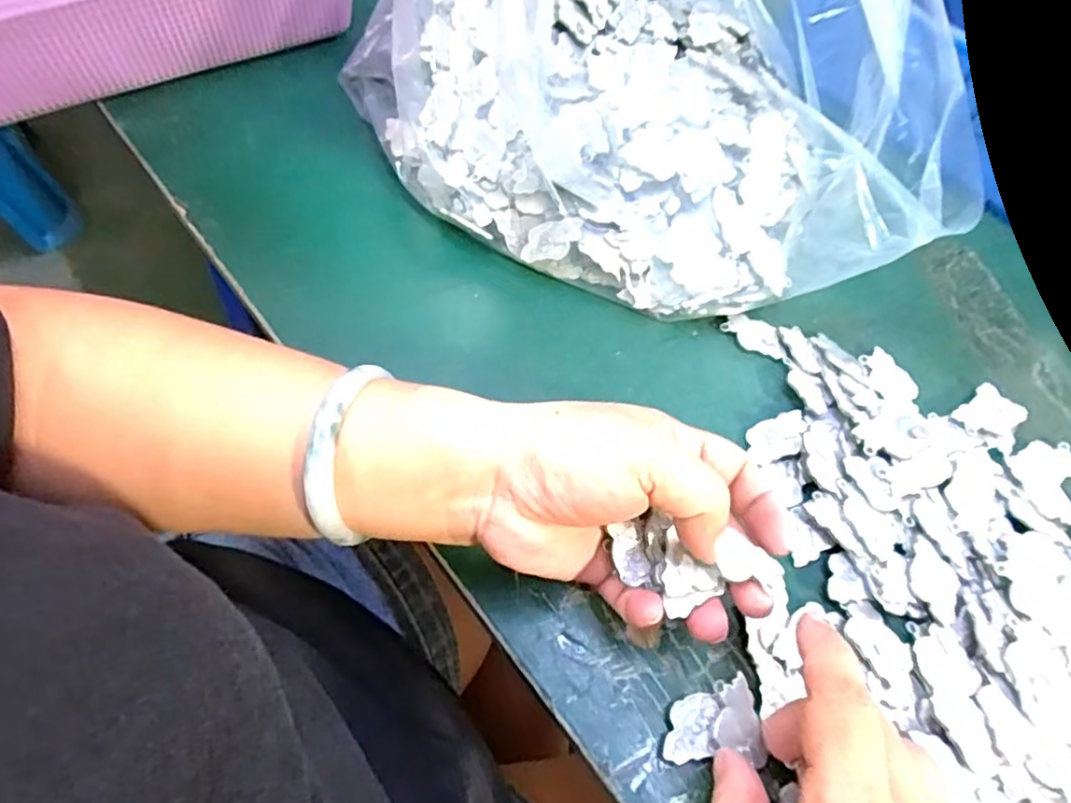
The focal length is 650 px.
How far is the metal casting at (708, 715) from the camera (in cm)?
24.5
